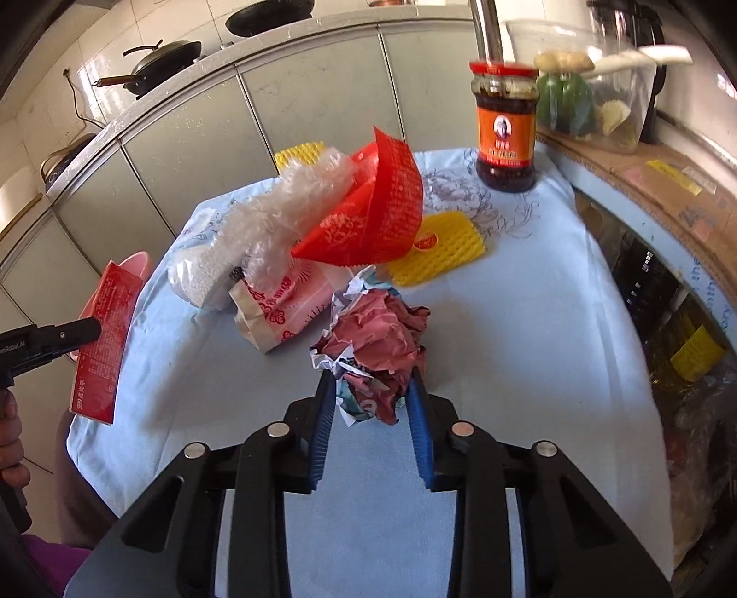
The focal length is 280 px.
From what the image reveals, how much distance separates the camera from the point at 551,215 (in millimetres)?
213

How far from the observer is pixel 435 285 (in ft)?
0.649

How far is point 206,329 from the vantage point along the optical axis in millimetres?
221

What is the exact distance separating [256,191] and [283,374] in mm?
295

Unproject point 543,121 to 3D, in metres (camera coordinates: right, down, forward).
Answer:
(0.227, -0.238, 0.261)

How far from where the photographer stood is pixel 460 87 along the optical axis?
2.199 feet

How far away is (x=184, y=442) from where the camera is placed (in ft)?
0.502

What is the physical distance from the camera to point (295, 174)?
0.156 metres

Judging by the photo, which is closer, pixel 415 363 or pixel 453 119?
pixel 415 363

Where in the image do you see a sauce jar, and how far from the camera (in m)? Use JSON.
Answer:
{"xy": [506, 133], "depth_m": 0.201}

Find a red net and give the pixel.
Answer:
(373,221)

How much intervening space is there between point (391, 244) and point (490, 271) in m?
0.078

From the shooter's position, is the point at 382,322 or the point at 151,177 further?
the point at 151,177

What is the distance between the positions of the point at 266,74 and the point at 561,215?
0.742m

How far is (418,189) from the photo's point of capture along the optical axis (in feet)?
0.553

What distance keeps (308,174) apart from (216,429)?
17.5 cm

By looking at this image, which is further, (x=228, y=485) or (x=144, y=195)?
(x=144, y=195)

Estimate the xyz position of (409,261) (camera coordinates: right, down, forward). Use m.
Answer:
(0.029, -0.031, 0.206)

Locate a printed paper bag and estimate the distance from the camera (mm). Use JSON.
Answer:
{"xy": [285, 308], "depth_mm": 183}

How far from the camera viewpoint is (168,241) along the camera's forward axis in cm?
73.8
